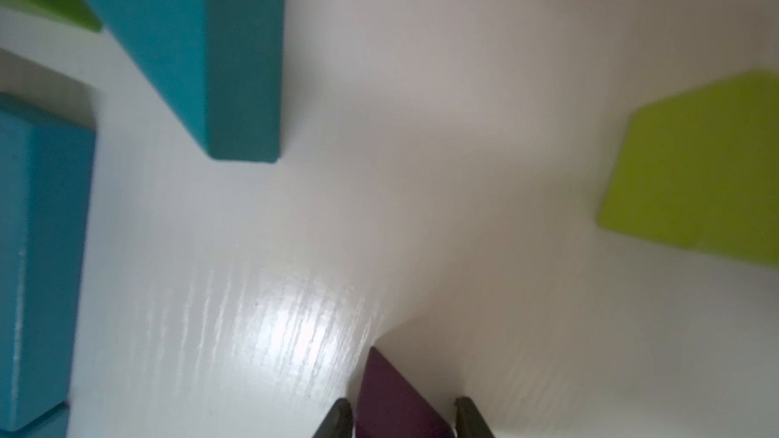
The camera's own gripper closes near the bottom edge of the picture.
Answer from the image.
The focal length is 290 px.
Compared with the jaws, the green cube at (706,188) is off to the right.
